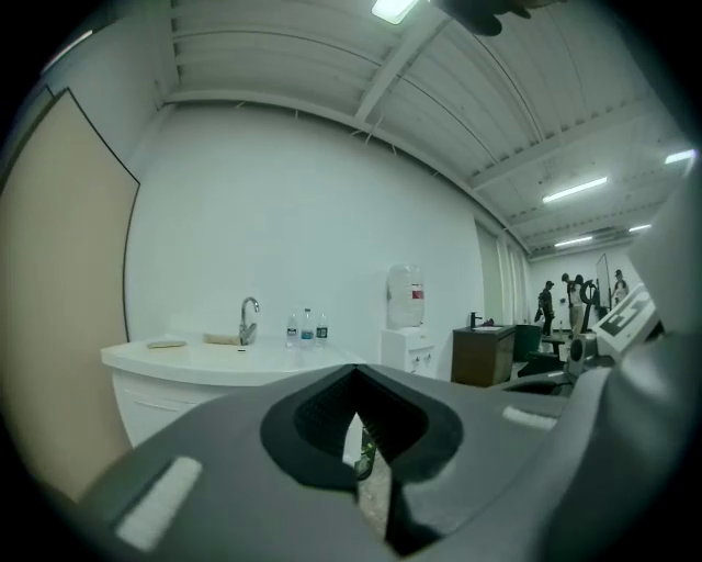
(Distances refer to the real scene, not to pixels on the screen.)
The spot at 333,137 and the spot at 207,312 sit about 179.3 cm from each other.
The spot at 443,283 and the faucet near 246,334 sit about 179.1 cm from each other.
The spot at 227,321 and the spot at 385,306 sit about 110.3 cm from each other.
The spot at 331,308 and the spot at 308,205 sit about 76.2 cm from each other.
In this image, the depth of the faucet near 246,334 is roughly 78.9 cm.
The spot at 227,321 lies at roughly 82.9 cm from the camera.
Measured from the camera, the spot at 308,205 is 112.7 cm away.
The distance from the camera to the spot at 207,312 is 78.4 cm.
